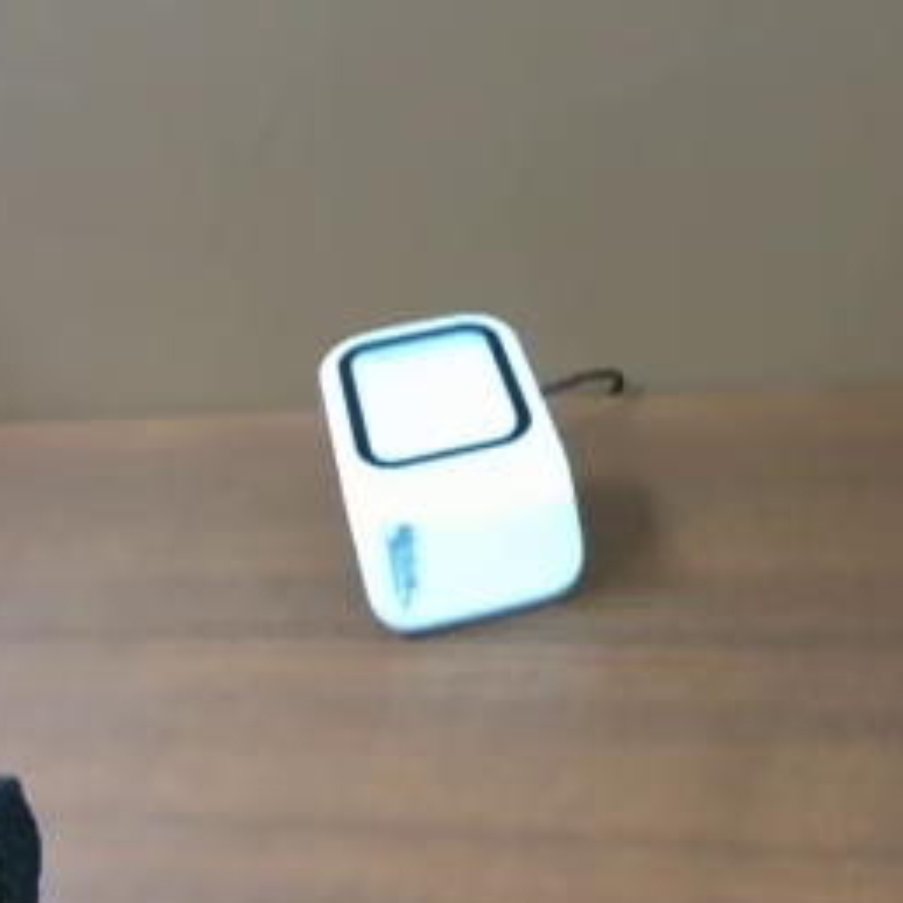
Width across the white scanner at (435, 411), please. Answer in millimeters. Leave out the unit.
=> 86
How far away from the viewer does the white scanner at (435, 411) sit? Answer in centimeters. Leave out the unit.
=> 47.1
